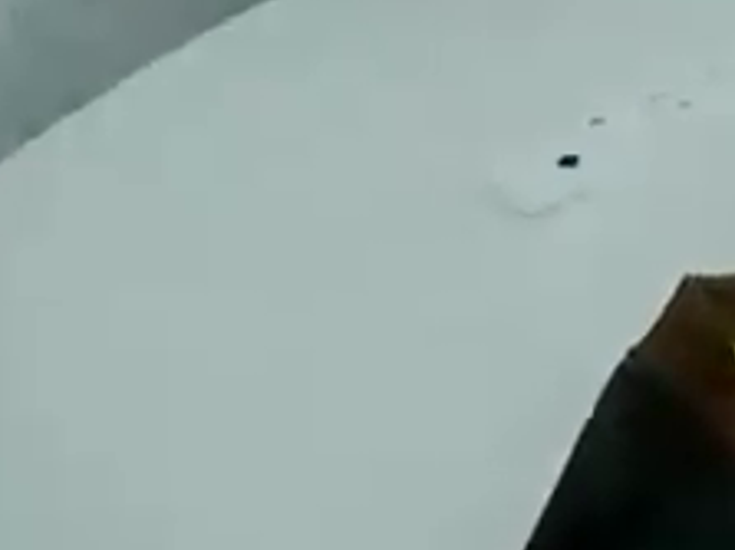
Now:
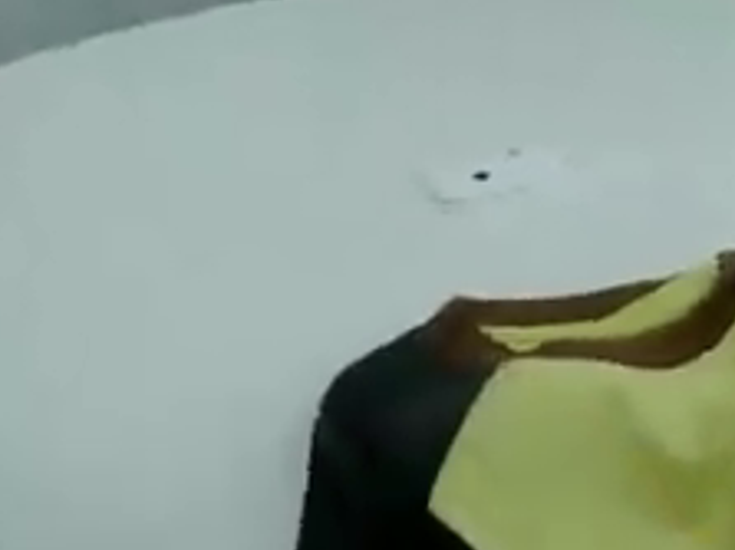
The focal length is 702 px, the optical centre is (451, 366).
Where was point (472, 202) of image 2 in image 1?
[571, 200]
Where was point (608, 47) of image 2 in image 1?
out of view
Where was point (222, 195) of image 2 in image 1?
[242, 286]
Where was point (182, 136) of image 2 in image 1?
[176, 215]
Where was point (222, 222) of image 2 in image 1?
[252, 326]
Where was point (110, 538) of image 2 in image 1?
out of view
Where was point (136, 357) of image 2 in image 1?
out of view
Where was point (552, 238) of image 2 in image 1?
[695, 230]
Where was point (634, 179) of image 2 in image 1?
out of view
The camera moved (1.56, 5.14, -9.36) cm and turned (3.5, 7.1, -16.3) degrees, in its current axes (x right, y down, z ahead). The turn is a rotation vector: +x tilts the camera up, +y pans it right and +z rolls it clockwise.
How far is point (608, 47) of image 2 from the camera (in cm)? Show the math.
Same point in image 1: out of view, so can't triangulate
Depth ≈ 58.4 cm
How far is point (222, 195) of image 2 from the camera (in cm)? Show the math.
Same point in image 1: (242, 286)
Lens distortion: too large to triangulate
Depth ≈ 38.2 cm
